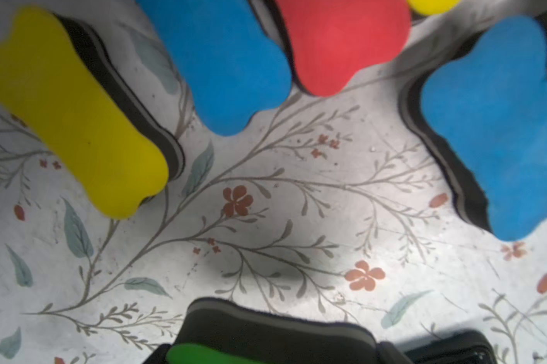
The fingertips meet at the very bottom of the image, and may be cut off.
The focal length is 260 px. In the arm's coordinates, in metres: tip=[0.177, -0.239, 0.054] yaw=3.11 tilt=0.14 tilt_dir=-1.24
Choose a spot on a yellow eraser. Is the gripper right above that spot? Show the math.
Yellow eraser: pixel (54, 79)
Spot straight below the gripper: (272, 355)
Gap right in the picture ≈ -0.078 m
Gap up in the picture ≈ 0.090 m
Picture right, in the arm's axes = (cos(yaw), sin(yaw)) = (cos(3.11), sin(3.11)) = (-1.000, 0.032)
Picture up, in the arm's axes = (-sin(yaw), cos(yaw)) = (-0.032, -1.000)
Move = gap right × picture right + gap up × picture up = -0.078 × (-1.000, 0.032) + 0.090 × (-0.032, -1.000) = (0.075, -0.092) m
Goal = tip + move = (0.177, -0.239) + (0.075, -0.092) = (0.252, -0.331) m
Length of the move = √(0.075² + (-0.092)²) = 0.119 m
Lined up (within 0.02 m)? 0.119 ≥ 0.02, so no
